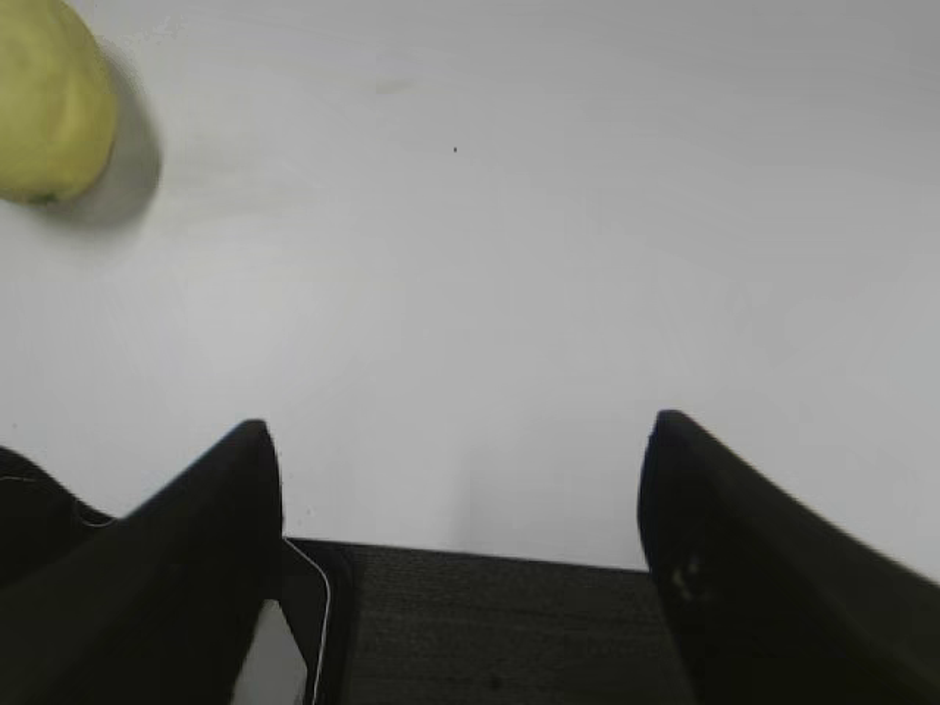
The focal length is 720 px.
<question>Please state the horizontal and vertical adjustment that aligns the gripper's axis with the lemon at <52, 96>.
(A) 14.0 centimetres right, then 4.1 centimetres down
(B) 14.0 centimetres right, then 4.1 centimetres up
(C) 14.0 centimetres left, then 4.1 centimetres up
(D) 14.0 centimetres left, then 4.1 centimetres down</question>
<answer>C</answer>
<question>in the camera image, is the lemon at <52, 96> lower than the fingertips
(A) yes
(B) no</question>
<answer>B</answer>
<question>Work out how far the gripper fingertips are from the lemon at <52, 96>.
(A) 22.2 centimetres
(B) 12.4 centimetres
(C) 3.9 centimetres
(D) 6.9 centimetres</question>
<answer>A</answer>
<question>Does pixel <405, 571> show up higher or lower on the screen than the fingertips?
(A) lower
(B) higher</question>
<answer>A</answer>
